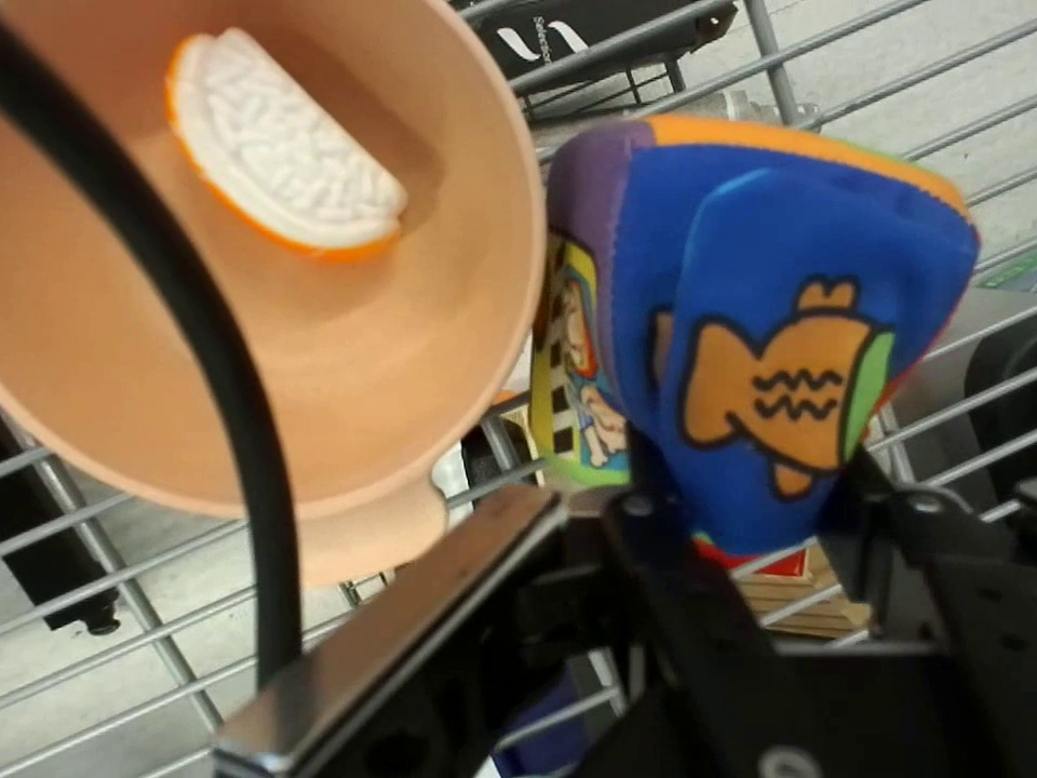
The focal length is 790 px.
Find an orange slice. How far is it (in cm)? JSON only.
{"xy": [281, 142], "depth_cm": 17.6}
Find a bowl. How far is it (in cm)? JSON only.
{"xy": [378, 357], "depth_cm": 21.1}
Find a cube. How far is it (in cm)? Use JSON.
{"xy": [821, 314], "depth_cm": 12.8}
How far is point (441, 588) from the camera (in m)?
0.100
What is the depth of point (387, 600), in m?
0.097
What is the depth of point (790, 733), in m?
0.071
